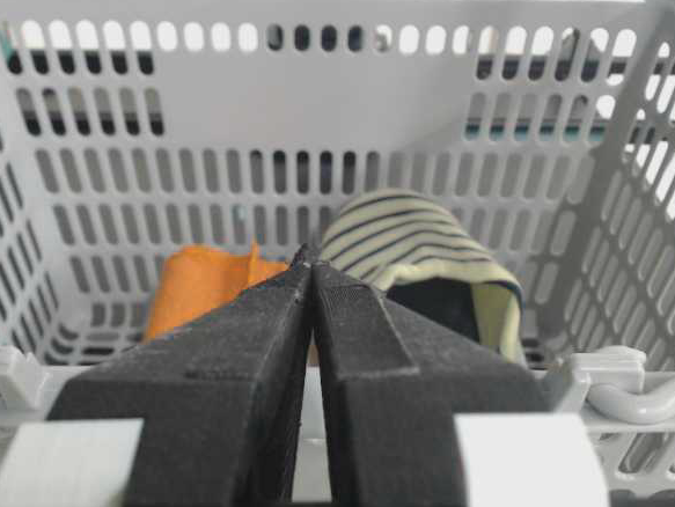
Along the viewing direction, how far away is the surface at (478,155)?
Roughly 0.494 m from the viewpoint.

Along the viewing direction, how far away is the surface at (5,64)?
Roughly 0.443 m from the viewpoint.

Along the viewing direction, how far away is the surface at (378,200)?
Roughly 0.487 m from the viewpoint.

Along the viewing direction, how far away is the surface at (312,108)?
Roughly 0.461 m from the viewpoint.

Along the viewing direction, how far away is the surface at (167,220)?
Roughly 0.529 m from the viewpoint.

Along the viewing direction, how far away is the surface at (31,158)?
Roughly 0.485 m from the viewpoint.

